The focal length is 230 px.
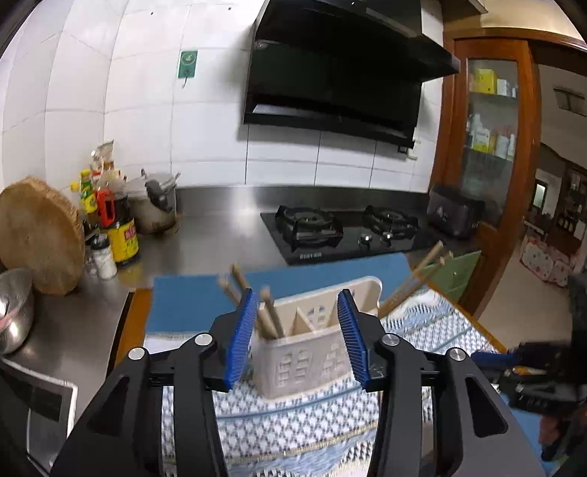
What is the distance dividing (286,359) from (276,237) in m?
0.602

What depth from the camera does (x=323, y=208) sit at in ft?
3.713

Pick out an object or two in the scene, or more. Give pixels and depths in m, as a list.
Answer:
- blue-and-white patterned cloth [294,425]: 0.240 m

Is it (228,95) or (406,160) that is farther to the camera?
(406,160)

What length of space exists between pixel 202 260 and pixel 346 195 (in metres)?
0.787

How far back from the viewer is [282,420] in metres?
0.246

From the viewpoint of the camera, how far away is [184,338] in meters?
0.354

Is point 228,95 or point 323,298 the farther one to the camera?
point 228,95

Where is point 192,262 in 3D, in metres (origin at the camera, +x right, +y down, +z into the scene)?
(-0.283, 0.068, 0.611)

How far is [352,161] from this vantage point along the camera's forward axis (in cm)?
110.1

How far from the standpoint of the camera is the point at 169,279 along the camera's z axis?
47.5cm

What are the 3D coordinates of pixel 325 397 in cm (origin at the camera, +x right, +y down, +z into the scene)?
(4.7, 23.5, 28.3)

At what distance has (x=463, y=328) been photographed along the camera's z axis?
15.62 inches

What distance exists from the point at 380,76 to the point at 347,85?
0.661 ft

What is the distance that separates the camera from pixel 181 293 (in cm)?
44.8

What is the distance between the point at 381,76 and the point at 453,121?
24.98 inches

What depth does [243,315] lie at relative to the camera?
0.321ft
